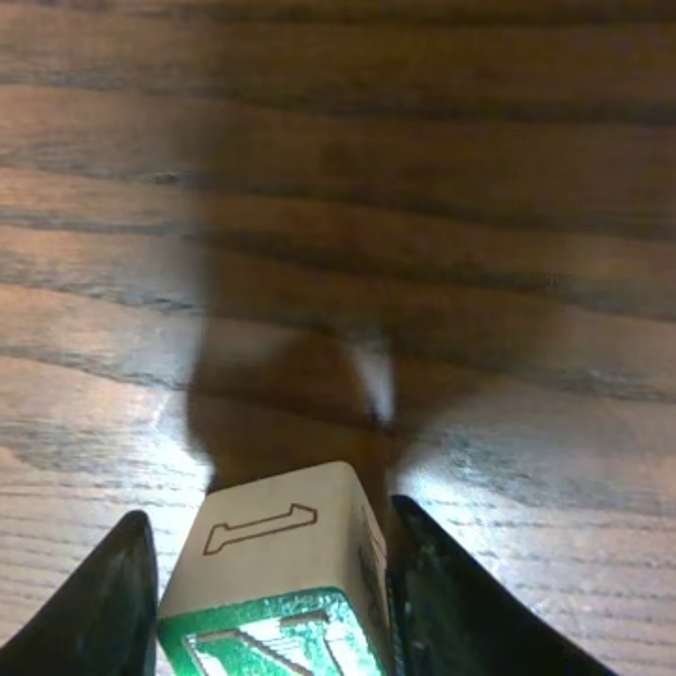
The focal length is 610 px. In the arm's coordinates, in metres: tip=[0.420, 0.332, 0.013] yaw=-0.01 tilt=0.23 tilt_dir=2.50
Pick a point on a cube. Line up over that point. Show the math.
Cube: at (275, 609)
Where the gripper would land: (253, 558)
Gap right in the picture ~ 0.005 m
Gap up in the picture ~ 0.002 m
Picture right, in the arm's axes = (cos(yaw), sin(yaw)) = (cos(-0.01), sin(-0.01)) = (1.000, -0.010)
Picture up, in the arm's axes = (-sin(yaw), cos(yaw)) = (0.010, 1.000)
Move = gap right * picture right + gap up * picture up = 0.005 * (1.000, -0.010) + 0.002 * (0.010, 1.000) = (0.005, 0.002) m
Target = tip + move = (0.420, 0.332) + (0.005, 0.002) = (0.425, 0.334) m
Length of the move = sqrt(0.005**2 + 0.002**2) = 0.005 m
Lined up already (within 0.02 m)? 0.005 < 0.02, so yes
